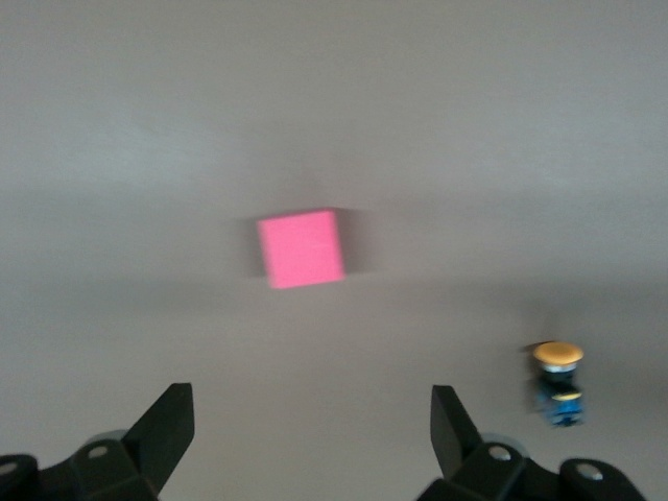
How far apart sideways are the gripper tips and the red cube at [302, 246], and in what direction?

Left by 1.9 centimeters.

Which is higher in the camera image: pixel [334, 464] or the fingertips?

The fingertips.

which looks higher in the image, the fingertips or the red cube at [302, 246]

The red cube at [302, 246].

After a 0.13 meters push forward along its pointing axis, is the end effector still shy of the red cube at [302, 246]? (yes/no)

Yes.

